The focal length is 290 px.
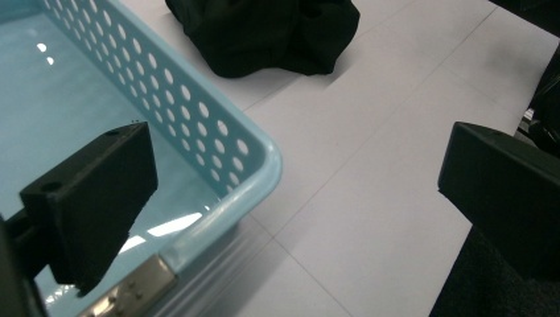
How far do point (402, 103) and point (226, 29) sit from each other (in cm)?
18.8

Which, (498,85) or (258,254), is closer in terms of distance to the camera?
(258,254)

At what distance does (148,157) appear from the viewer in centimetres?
8.3

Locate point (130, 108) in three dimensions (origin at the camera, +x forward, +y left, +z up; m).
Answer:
(0.220, 0.116, 0.038)

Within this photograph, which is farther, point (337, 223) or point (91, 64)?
point (91, 64)

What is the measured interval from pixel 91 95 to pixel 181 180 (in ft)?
0.335

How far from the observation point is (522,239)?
0.066 meters

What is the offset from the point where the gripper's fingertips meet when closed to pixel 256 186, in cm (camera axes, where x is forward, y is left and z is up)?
(1.0, 1.4, -1.6)

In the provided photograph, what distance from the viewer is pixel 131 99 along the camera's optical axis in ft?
0.712

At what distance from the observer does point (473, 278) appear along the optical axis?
0.207 meters

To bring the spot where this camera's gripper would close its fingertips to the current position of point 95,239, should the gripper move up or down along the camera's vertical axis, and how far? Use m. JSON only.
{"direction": "down", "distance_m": 0.022}

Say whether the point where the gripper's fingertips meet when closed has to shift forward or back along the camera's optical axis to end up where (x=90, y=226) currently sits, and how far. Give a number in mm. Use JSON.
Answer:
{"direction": "back", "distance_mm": 47}

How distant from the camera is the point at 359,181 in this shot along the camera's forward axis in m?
0.233

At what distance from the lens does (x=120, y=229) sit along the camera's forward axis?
2.80 inches

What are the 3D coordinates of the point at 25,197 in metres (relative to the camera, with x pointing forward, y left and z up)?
(0.052, 0.047, -0.007)

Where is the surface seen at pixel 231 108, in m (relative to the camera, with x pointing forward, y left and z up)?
(0.137, 0.023, 0.024)

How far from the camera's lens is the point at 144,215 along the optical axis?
0.595ft

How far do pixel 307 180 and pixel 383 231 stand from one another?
2.70 inches

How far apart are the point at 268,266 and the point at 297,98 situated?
153 millimetres

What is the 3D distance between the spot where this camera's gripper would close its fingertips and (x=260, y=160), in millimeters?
30

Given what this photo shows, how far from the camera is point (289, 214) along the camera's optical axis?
0.672ft

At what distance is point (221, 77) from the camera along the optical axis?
0.860ft

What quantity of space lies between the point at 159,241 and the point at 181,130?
0.070 meters

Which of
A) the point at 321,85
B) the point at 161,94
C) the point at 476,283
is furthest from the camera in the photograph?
the point at 321,85

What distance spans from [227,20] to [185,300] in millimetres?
205

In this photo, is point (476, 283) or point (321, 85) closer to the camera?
point (476, 283)

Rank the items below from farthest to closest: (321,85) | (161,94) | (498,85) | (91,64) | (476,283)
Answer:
(498,85), (321,85), (91,64), (476,283), (161,94)
